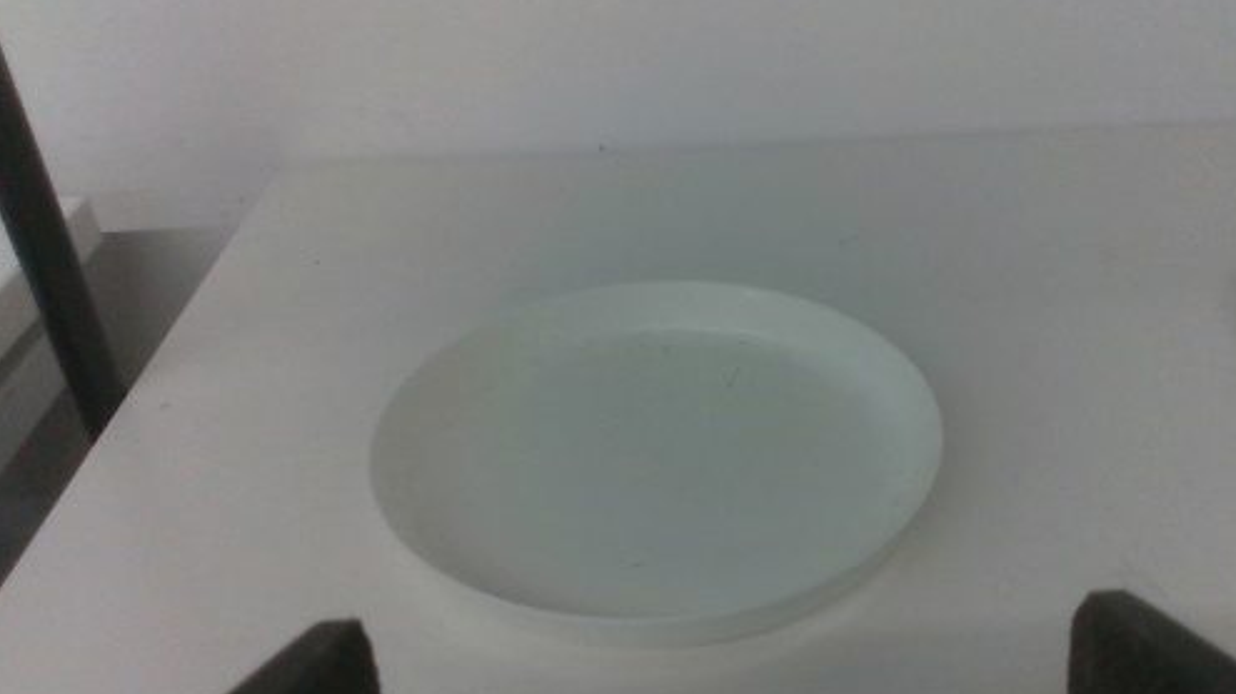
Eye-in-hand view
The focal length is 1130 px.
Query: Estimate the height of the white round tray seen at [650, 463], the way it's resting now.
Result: 1.8 centimetres
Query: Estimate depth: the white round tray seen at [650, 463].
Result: 38.5 centimetres
